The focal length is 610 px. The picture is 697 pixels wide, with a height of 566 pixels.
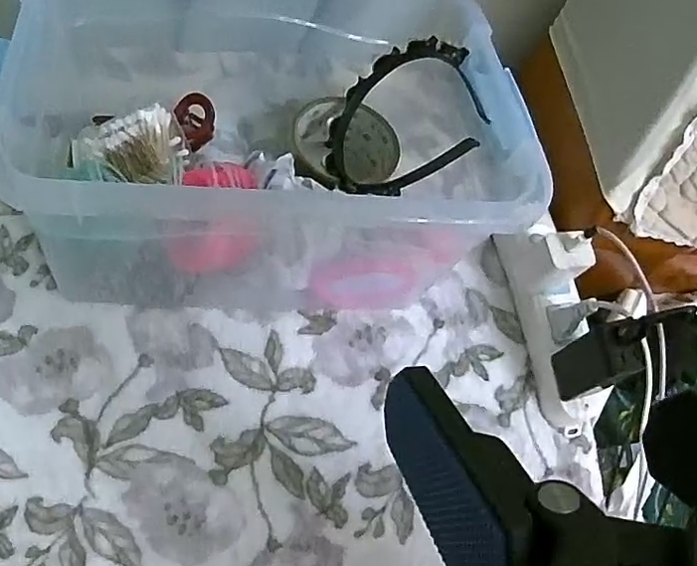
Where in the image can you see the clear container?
[285,225]

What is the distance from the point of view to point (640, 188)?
43.8 cm

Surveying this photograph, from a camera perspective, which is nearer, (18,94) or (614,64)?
(18,94)

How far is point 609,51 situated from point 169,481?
17.52 inches

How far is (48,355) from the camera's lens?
14.24 inches

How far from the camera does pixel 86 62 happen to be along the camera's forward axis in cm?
38.7

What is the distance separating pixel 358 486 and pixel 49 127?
306 millimetres

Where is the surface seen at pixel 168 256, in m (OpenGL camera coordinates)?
(-0.100, 0.014, -0.329)

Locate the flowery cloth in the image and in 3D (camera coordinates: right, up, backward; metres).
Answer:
[186,482], at (-0.094, -0.126, -0.357)

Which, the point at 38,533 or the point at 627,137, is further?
the point at 627,137

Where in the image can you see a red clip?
[198,115]

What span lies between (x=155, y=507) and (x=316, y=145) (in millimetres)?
276

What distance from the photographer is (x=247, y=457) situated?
375 millimetres

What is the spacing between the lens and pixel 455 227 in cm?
30.2

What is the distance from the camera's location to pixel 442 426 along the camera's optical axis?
0.335ft

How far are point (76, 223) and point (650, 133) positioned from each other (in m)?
0.390

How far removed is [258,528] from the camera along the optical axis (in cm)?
35.7

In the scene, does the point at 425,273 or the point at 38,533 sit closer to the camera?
the point at 38,533

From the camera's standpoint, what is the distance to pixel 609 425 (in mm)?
555

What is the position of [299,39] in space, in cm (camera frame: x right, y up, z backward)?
(-3.0, 17.8, -42.4)

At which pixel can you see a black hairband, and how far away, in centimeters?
(341,132), 44.6 centimeters
